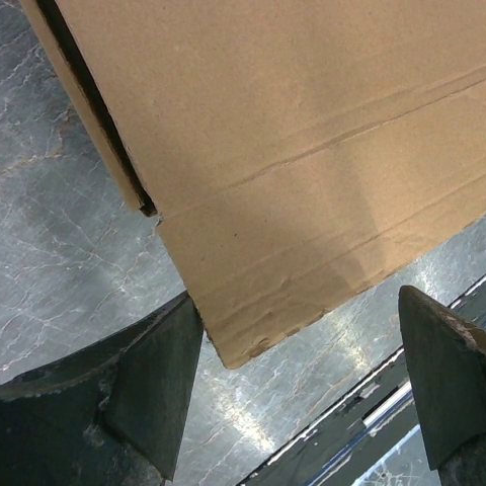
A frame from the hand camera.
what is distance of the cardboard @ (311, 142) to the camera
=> 13.4 cm
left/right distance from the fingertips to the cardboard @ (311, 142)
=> 0.5 cm to the right
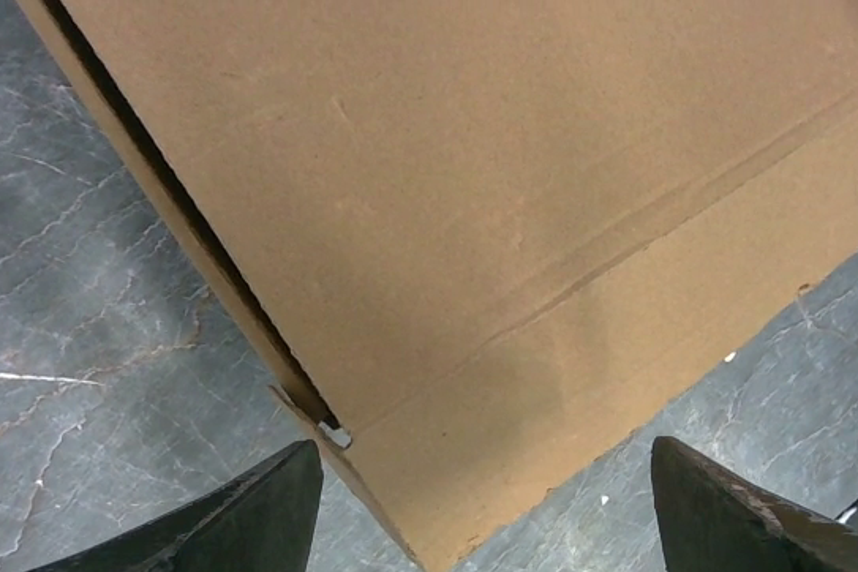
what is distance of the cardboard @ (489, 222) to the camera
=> 13.9 cm
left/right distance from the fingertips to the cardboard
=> 0.3 cm to the right
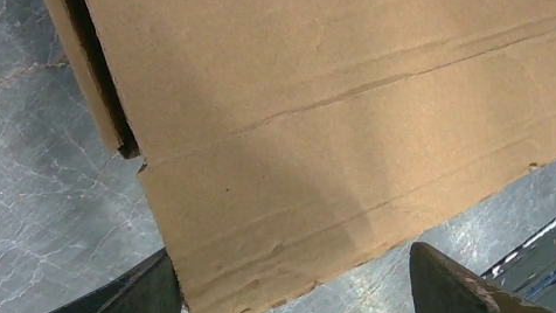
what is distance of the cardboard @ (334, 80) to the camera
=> 13.4 cm
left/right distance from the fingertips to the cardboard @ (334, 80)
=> 1.3 cm to the right
